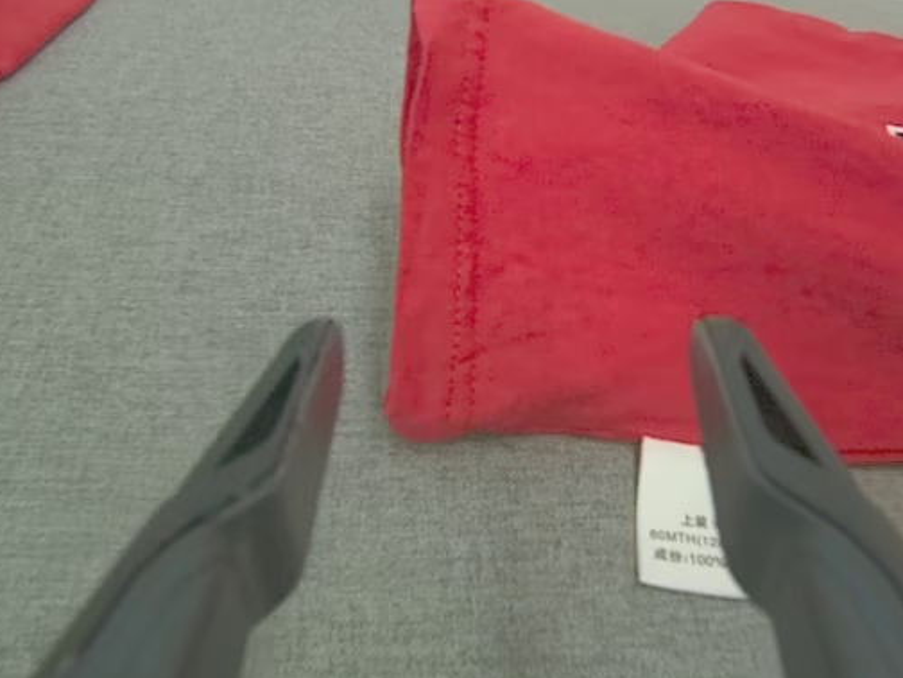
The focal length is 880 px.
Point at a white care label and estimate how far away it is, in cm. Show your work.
Location: (683, 556)
Edges: (646, 440), (694, 593)
Span in the image = √((694 − 646)² + (593 − 440)²) = 160 px
Actual span ≈ 3.1 cm
Depth = focal length × actual span ÷ span in the image = 880 × 3.1 ÷ 160 = 17.1 cm
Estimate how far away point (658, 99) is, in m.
0.185
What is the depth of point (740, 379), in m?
0.092
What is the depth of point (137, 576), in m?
0.072
